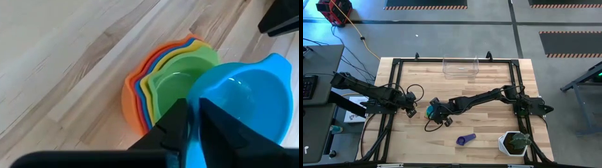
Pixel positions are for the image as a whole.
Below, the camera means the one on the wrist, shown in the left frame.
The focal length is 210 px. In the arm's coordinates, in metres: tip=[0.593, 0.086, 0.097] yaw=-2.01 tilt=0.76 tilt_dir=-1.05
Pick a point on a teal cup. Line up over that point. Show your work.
Teal cup: at (248, 102)
Spot straight below the gripper: (136, 112)
Error right in the image ≈ 0.040 m
Error up in the image ≈ 0.004 m
Image right, in the arm's axes = (cos(yaw), sin(yaw)) = (cos(-2.01), sin(-2.01)) = (-0.425, -0.905)
Image up, in the arm's axes = (-sin(yaw), cos(yaw)) = (0.905, -0.425)
Move = error right · image right + error up · image up = 0.040 · (-0.425, -0.905) + 0.004 · (0.905, -0.425) = (-0.013, -0.038) m
Goal = tip + move = (0.593, 0.086) + (-0.013, -0.038) = (0.580, 0.048) m
Distance to move = √((-0.013)² + (-0.038)²) = 0.040 m
Lined up before the move (within 0.02 m)? 0.040 ≥ 0.02, so no
